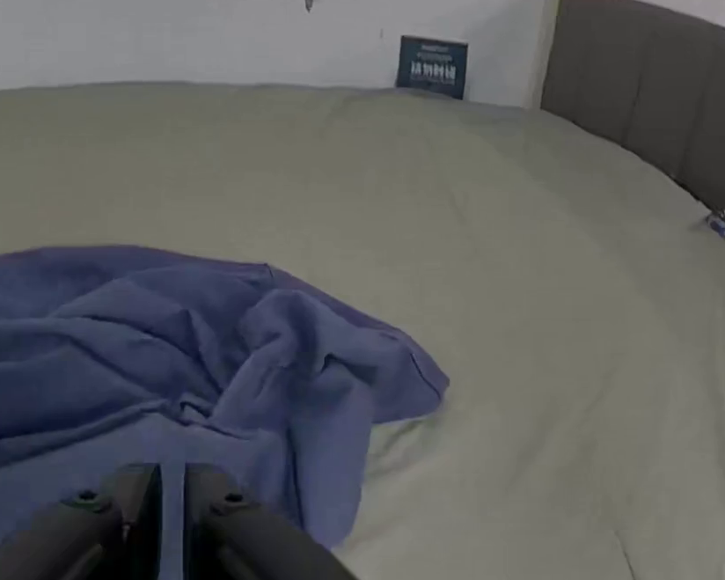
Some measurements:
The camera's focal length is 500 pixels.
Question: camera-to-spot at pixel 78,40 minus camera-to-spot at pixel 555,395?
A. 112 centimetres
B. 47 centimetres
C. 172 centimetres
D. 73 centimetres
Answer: B.

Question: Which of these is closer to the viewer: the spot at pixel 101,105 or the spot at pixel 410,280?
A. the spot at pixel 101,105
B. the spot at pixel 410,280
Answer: B.

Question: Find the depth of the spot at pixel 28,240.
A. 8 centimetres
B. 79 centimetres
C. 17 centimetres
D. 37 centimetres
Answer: D.

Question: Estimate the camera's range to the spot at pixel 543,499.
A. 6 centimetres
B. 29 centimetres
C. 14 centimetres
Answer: B.

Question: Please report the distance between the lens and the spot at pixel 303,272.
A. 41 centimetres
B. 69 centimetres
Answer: A.

